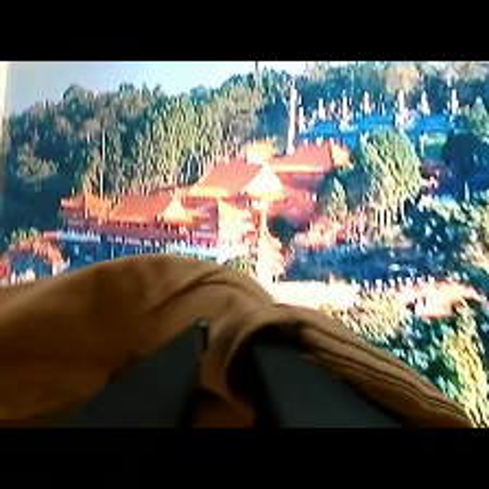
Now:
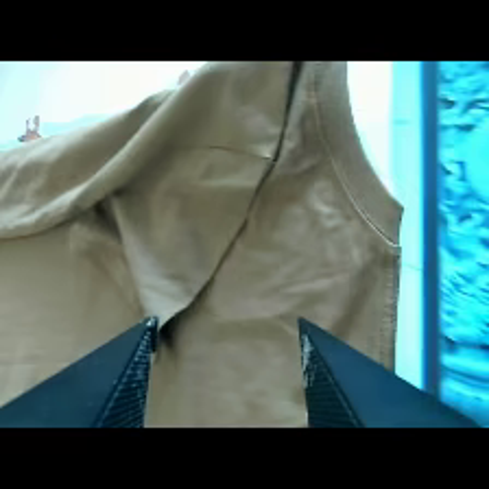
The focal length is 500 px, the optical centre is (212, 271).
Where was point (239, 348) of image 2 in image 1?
out of view
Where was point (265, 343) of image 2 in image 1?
out of view
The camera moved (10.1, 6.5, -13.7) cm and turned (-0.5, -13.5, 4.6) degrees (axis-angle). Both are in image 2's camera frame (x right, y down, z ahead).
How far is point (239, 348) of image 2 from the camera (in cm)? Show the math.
Match in image 1: out of view, so can't triangulate
Depth ≈ 38.9 cm
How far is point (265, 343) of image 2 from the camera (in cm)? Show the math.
Match in image 1: out of view, so can't triangulate
Depth ≈ 37.6 cm
